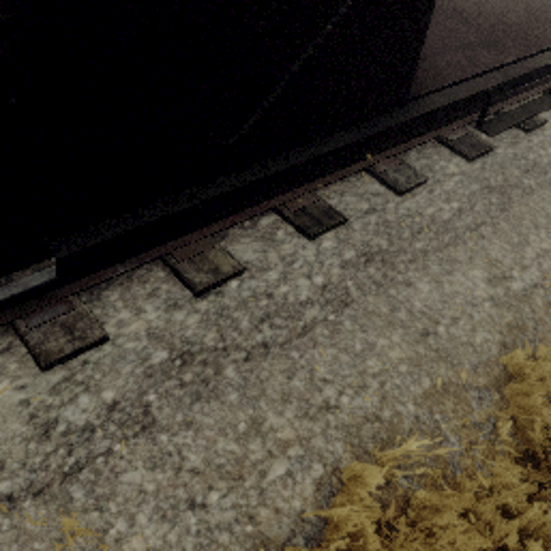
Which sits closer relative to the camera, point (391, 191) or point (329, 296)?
point (329, 296)

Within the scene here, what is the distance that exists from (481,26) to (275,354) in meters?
3.27

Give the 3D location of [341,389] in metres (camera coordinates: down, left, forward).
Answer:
(0.69, -0.43, 4.45)

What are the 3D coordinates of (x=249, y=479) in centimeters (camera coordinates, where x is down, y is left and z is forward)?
(107, 12, 395)

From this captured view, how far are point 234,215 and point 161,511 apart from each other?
2.15m

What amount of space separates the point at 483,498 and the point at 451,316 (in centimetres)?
124

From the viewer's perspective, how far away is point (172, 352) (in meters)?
4.33

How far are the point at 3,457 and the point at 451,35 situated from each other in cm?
426

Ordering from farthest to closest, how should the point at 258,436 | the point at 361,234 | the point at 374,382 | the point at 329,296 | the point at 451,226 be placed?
the point at 451,226 > the point at 361,234 > the point at 329,296 > the point at 374,382 > the point at 258,436

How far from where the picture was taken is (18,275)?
4.49 meters

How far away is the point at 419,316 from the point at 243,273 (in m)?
1.30

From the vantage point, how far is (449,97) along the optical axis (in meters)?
4.48

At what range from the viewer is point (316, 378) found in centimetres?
448

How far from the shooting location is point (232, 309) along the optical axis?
4.62 metres

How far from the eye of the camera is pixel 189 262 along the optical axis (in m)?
4.77

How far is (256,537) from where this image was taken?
12.4ft

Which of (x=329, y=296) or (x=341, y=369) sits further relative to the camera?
(x=329, y=296)

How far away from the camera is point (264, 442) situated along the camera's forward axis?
13.5ft

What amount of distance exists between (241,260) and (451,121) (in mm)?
2929

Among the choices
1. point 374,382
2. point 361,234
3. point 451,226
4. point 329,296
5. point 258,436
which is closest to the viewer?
point 258,436

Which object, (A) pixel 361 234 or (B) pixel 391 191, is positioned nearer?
(A) pixel 361 234

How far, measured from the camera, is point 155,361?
14.0 ft

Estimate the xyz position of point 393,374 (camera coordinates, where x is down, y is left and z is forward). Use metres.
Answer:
(0.62, -0.78, 4.58)
